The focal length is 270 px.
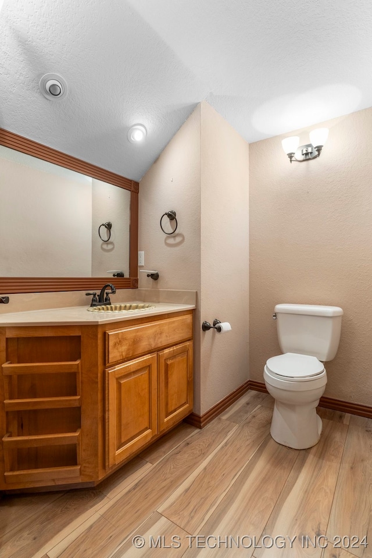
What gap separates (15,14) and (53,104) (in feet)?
1.23

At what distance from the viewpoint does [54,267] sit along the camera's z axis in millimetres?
1719

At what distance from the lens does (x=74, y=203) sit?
182cm

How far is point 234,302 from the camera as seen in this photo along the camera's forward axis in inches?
86.8

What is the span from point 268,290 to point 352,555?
1641mm

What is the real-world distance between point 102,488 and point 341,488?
1.16 metres

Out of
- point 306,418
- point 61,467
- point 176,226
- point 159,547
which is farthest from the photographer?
point 176,226

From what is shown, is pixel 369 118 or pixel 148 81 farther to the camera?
pixel 369 118

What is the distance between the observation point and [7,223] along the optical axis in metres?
1.52

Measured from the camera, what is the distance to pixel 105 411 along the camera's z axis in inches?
49.5

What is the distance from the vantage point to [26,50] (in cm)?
129

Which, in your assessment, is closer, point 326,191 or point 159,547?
point 159,547

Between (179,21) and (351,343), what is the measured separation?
2.27m

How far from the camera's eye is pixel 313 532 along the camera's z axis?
3.51 feet

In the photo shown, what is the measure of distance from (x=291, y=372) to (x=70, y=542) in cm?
128

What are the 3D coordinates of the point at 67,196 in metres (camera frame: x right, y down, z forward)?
(-0.79, -0.55, 1.79)

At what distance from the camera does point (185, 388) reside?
1.76 m

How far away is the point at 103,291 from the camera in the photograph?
5.92 ft

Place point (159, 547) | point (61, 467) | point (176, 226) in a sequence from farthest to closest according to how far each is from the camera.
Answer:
point (176, 226)
point (61, 467)
point (159, 547)

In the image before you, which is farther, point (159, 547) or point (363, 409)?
point (363, 409)

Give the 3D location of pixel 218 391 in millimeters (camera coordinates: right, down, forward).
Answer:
(244, 834, 1994)

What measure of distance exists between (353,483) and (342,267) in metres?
1.34

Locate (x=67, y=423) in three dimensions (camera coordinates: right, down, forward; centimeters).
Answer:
(-55, 68, 125)
